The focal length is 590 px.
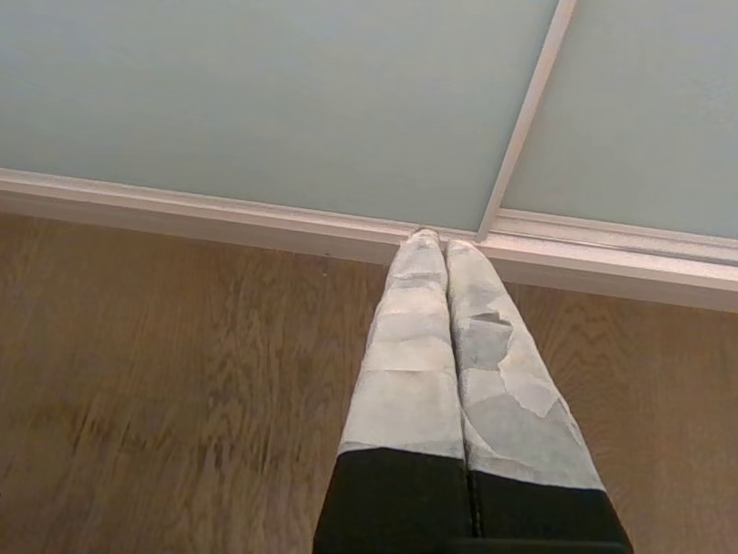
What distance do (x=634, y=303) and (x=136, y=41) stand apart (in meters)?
0.69

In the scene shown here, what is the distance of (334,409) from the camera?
2.387 ft

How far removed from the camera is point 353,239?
788mm

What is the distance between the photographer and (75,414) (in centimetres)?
72.1

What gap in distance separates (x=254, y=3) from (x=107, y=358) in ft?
1.59

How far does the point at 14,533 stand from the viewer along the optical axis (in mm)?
660

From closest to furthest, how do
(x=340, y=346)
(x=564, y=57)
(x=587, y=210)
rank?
(x=564, y=57), (x=587, y=210), (x=340, y=346)

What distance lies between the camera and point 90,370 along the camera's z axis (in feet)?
2.45

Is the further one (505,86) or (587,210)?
(587,210)

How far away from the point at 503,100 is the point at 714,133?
202mm

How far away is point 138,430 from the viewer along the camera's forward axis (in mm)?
715

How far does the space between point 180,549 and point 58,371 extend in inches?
10.74

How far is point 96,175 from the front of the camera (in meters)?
0.78

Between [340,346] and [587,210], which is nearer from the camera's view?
[587,210]

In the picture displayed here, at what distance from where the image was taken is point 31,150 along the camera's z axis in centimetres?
74.1

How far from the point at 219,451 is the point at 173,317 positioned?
189 millimetres

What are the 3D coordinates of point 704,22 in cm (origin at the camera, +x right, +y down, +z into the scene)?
(25.8, -19.5, 44.2)

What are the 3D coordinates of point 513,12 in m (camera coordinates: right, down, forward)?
(0.114, -0.207, 0.458)

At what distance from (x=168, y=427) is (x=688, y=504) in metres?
0.64

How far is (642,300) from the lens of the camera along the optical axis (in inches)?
31.99

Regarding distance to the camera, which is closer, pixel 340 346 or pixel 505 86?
pixel 505 86

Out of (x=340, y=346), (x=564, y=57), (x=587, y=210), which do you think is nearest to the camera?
(x=564, y=57)

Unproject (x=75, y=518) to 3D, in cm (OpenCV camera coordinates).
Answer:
(-33.3, 27.5, 66.9)
